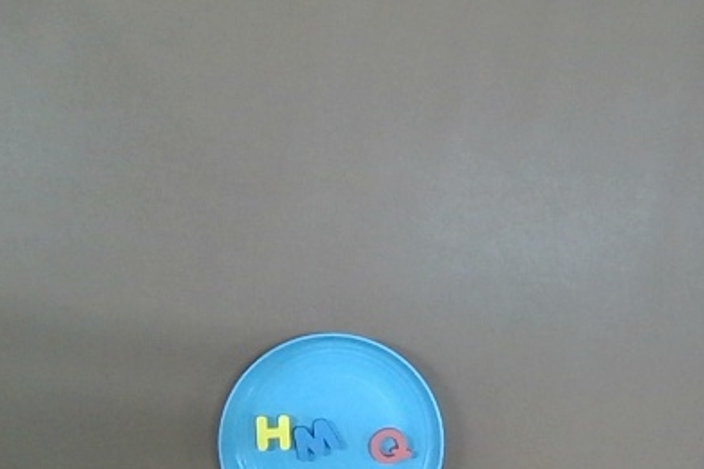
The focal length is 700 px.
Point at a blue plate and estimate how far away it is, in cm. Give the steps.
Position in the image: (333, 423)
Opposite edges: (220, 443), (442, 443)
Span in the image = 442 − 220 = 222 px
True span ≈ 19.7 cm
Depth = focal length × true span / span in the image = 700 × 19.7 / 222 = 62.1 cm
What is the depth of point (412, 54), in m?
0.62
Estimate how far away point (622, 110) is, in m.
0.64
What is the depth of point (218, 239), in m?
0.62
